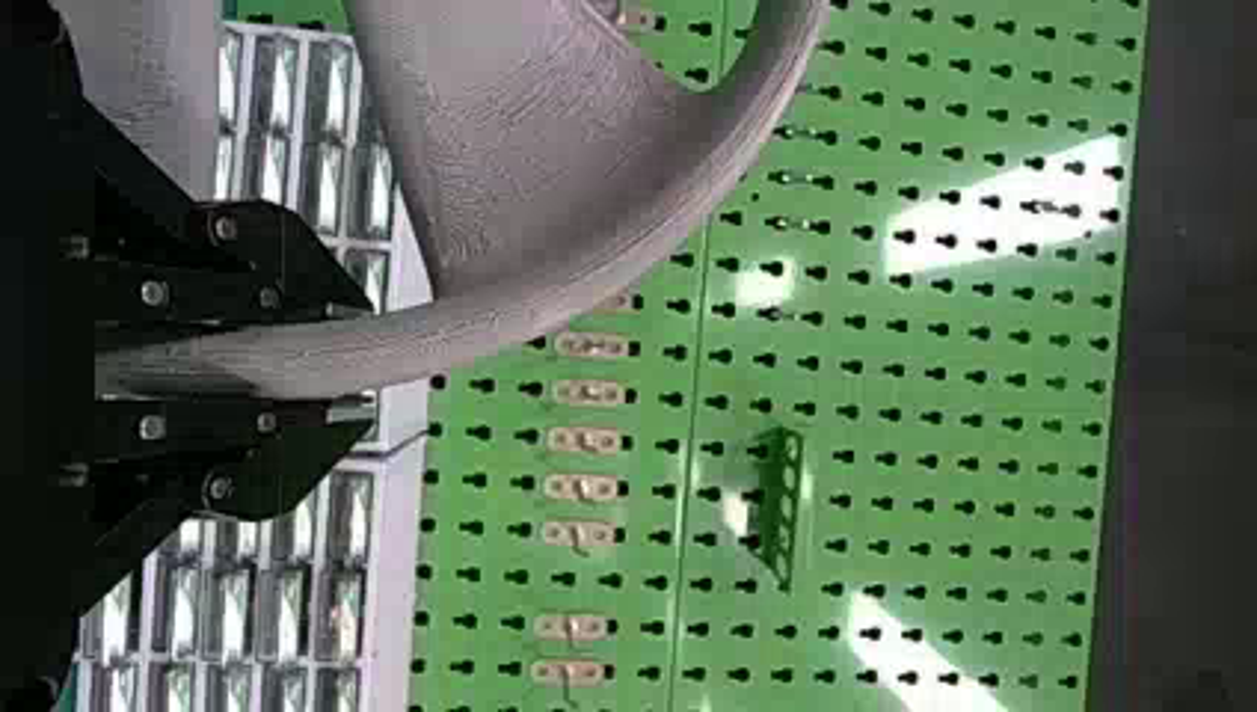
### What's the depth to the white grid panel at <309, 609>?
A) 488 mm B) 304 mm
A)

